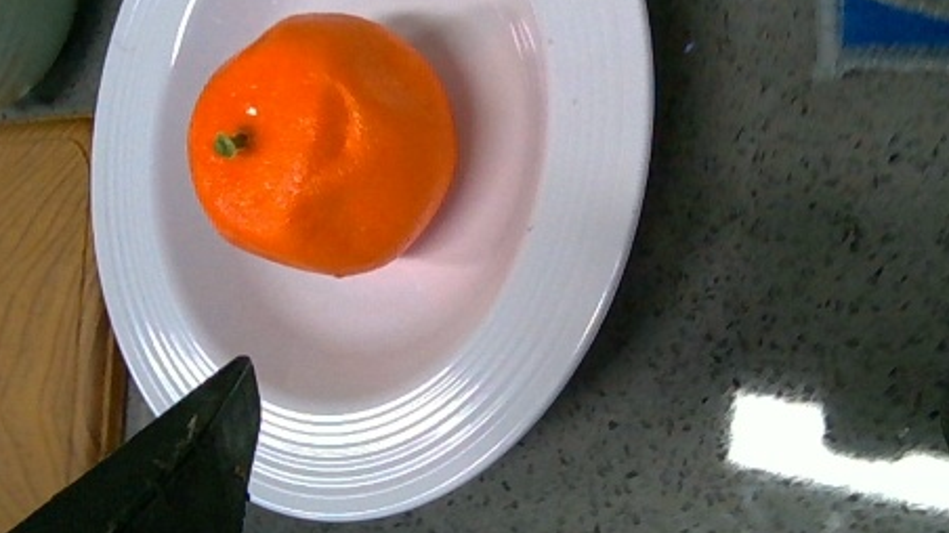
Operator question: is the orange @ x=320, y=131 on the right of the gripper? (yes/no)
no
Measured only along the gripper's pointing direction, how far away from the fingertips is the orange @ x=320, y=131? Roughly is fine.
4 inches
